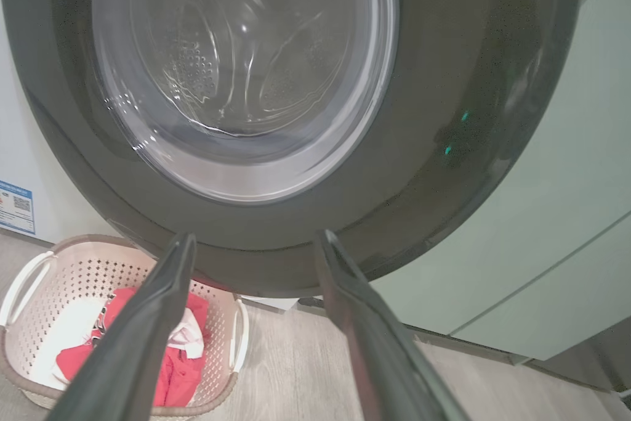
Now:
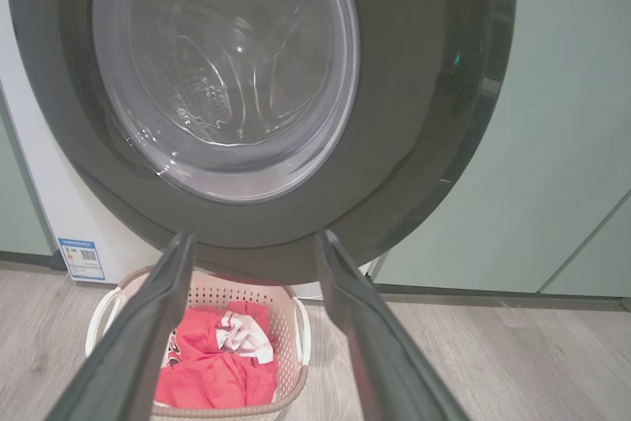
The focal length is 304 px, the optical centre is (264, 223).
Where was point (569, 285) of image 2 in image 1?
[478, 335]
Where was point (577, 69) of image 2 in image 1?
[544, 158]
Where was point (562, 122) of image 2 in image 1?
[516, 199]
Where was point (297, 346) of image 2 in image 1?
[231, 348]
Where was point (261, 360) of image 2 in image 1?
[190, 355]
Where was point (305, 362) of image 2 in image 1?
[237, 367]
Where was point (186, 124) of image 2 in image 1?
[173, 95]
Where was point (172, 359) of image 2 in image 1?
[94, 338]
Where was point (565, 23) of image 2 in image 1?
[549, 114]
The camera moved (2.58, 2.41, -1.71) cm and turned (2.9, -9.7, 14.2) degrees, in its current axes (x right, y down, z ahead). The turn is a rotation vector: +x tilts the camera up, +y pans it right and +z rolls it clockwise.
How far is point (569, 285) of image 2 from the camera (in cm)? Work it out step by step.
Match in image 1: (478, 335)
Lens distortion: too large to triangulate
Estimated depth ≈ 69.4 cm
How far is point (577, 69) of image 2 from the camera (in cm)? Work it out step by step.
Match in image 1: (544, 158)
Lens distortion: too large to triangulate
Estimated depth ≈ 39.8 cm
